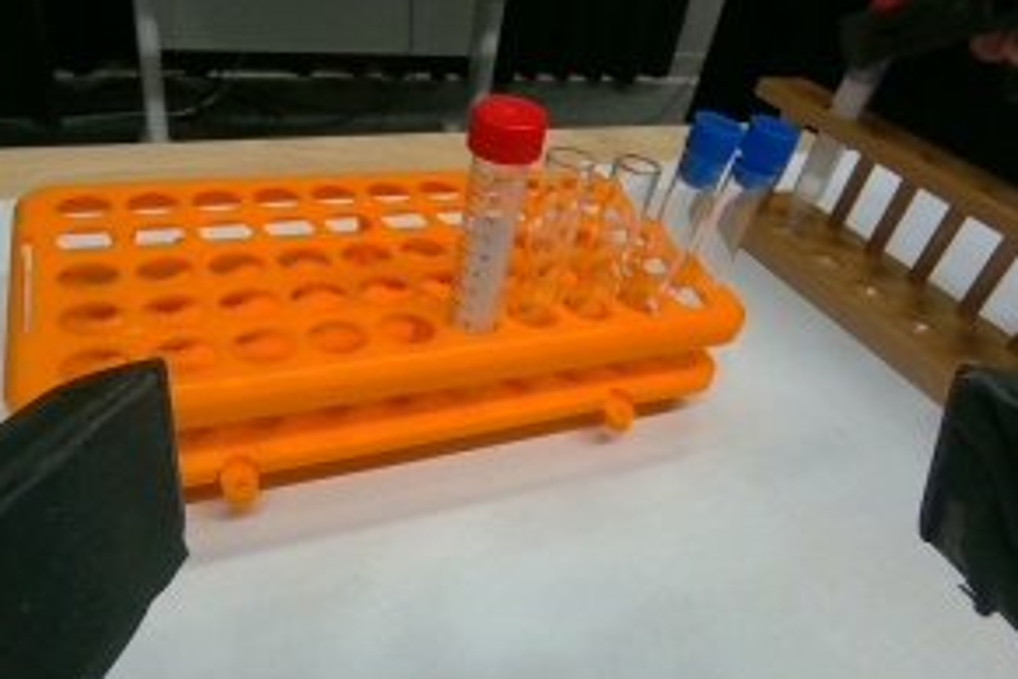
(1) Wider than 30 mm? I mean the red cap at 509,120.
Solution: no
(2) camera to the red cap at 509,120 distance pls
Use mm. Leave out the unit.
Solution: 201
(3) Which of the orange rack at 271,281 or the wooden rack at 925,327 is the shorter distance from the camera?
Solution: orange rack
